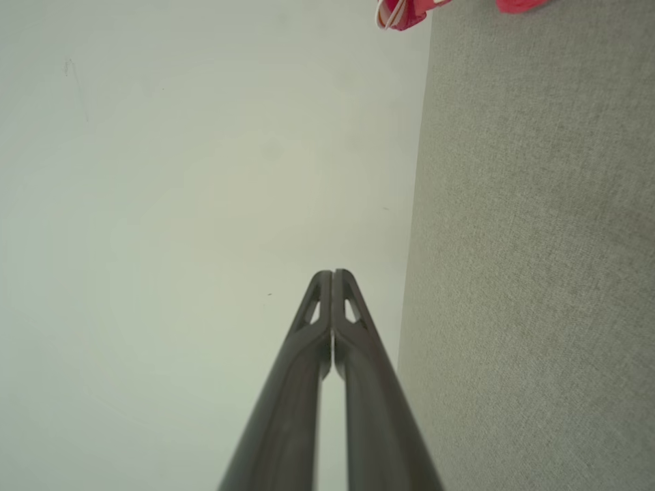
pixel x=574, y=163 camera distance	16.9 centimetres
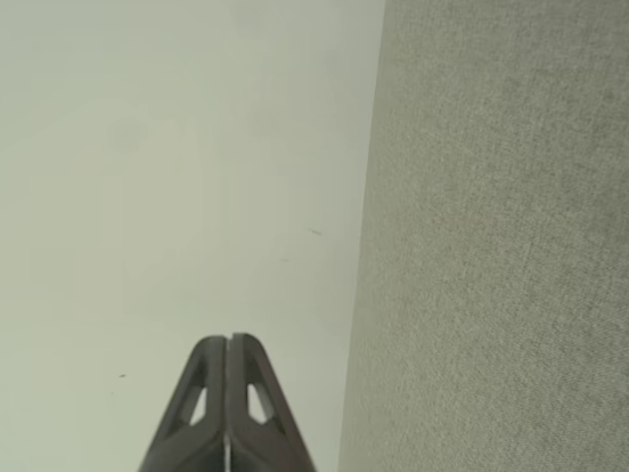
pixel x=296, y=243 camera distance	65.4 centimetres
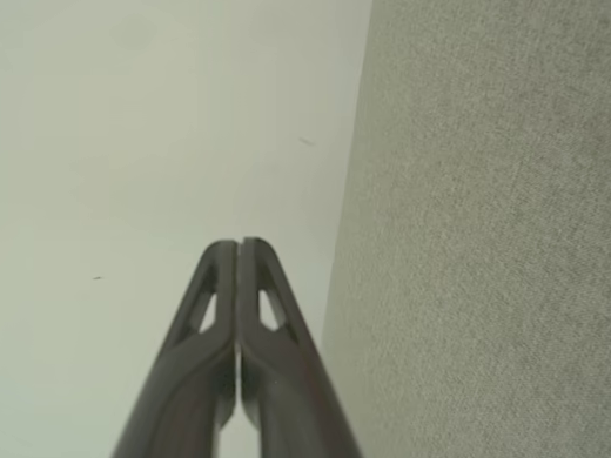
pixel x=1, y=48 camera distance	56.4 centimetres
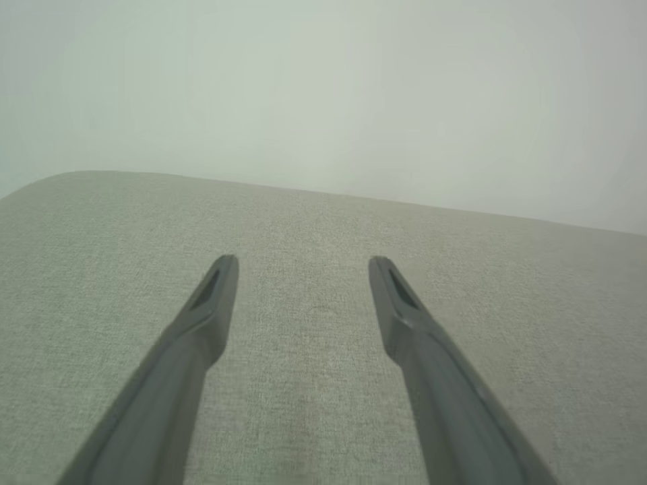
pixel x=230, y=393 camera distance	18.0 centimetres
